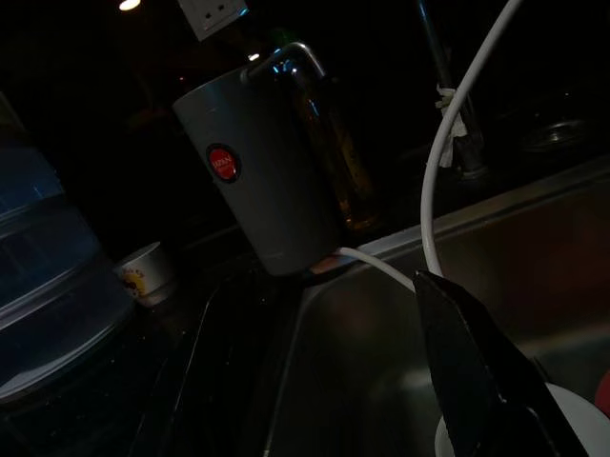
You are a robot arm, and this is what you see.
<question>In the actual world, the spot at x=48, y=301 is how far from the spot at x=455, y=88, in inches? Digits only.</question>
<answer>22.8</answer>
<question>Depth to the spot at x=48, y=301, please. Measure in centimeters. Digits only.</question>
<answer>50.0</answer>
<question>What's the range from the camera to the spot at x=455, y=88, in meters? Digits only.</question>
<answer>0.455</answer>
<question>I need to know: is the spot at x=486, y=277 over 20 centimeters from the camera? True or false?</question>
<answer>true</answer>
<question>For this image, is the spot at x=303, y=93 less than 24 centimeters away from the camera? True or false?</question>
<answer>false</answer>
